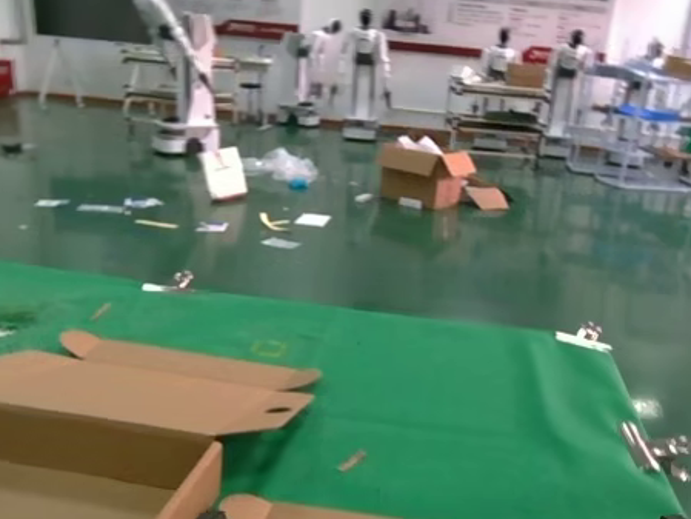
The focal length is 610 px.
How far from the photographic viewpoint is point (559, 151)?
5.844 m

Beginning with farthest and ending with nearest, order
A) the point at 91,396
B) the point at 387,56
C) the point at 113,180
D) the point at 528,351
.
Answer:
the point at 387,56, the point at 113,180, the point at 528,351, the point at 91,396

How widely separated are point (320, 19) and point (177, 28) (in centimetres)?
165.1

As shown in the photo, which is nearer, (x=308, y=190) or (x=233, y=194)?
(x=233, y=194)

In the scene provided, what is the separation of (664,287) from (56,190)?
13.140ft

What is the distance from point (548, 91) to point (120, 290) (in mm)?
5483

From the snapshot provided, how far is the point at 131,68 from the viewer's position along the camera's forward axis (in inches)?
271.54

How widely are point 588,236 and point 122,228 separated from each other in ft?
9.836

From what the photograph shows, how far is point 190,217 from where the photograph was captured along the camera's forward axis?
13.113ft

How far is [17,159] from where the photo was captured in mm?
5125

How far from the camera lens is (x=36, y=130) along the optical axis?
6228mm

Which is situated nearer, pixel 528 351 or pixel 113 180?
pixel 528 351

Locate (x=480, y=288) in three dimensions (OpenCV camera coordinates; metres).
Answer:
(0.709, 0.153, 3.106)

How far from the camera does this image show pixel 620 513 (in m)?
0.493

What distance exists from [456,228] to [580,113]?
2.575m

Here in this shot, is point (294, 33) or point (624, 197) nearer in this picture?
point (624, 197)

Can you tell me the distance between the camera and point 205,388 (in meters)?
0.648

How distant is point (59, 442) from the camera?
525 mm

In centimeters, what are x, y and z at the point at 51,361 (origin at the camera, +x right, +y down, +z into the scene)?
(-31.2, 10.9, 67.2)

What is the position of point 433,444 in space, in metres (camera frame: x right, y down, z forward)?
(0.086, 0.181, 0.583)

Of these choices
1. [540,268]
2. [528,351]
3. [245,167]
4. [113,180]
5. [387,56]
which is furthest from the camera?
[387,56]

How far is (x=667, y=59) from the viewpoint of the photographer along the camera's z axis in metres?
5.016

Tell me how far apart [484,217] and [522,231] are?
0.385m
